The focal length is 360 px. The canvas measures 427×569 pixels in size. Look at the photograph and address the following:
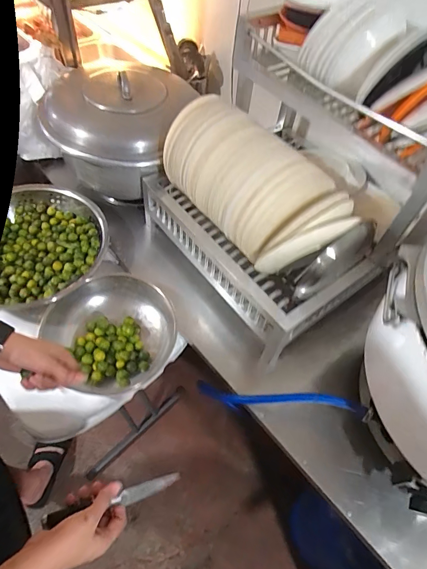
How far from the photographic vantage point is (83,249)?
3.062 feet

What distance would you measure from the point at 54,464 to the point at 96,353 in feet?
2.29

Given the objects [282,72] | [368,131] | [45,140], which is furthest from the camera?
[45,140]

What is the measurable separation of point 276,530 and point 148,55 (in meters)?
1.88

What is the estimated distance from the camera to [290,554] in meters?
1.20

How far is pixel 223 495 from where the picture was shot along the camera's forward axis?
1333 millimetres

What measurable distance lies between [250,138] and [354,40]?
0.915 feet

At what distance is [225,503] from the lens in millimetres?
1309

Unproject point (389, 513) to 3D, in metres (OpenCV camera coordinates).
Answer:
(0.349, 0.455, 0.721)

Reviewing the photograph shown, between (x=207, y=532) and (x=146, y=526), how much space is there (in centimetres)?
20.7

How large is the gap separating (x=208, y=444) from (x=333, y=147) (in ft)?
3.60

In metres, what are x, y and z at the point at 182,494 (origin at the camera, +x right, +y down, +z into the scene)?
(-0.116, 0.777, 1.340)

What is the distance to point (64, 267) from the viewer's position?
2.901 ft

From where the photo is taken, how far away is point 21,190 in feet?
3.29

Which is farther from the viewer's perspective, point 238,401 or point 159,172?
point 159,172

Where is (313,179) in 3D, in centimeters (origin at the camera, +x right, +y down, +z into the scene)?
(18.6, -19.6, 67.5)

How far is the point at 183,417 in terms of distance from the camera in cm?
140.3

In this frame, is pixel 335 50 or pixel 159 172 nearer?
pixel 335 50

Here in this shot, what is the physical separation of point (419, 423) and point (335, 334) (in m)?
0.38

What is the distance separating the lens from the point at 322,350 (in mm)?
892

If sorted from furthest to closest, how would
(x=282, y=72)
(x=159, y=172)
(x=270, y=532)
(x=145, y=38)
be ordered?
(x=145, y=38)
(x=270, y=532)
(x=159, y=172)
(x=282, y=72)

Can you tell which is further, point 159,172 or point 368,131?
point 159,172

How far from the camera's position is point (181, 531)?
1.24 m
